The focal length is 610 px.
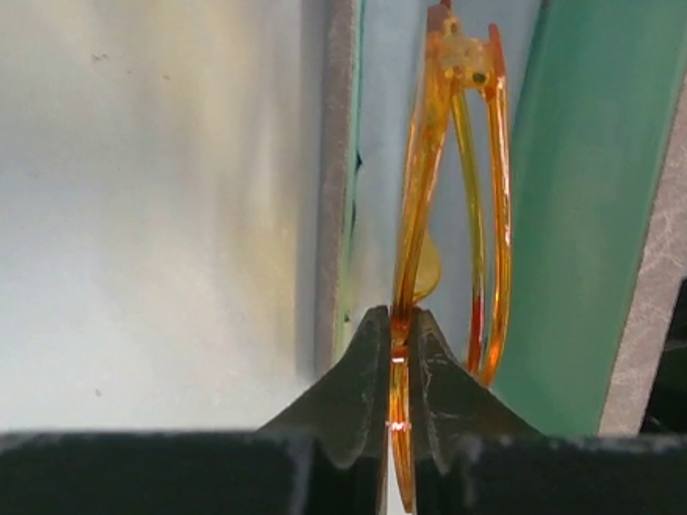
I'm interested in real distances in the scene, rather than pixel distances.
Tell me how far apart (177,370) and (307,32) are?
0.112m

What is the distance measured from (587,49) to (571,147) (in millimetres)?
28

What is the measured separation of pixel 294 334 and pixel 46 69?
0.357 ft

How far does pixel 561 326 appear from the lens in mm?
185

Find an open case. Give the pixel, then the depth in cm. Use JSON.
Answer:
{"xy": [330, 169], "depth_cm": 18.9}

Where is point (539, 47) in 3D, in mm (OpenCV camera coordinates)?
(62, -67, 188)

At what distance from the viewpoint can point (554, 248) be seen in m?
0.186

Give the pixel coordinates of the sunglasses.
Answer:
(429, 169)

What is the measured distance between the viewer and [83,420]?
196 mm

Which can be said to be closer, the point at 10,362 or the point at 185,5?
the point at 185,5

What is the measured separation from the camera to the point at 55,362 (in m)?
0.186

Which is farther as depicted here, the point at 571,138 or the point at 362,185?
the point at 362,185

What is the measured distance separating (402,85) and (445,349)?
105 millimetres

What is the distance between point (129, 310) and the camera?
0.188 meters

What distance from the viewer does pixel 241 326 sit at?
0.671 ft

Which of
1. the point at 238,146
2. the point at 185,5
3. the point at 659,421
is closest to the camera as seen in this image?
the point at 185,5

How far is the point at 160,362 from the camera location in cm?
19.8

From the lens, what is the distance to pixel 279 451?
0.035 meters

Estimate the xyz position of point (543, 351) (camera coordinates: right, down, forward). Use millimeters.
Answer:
(66, 31, 196)
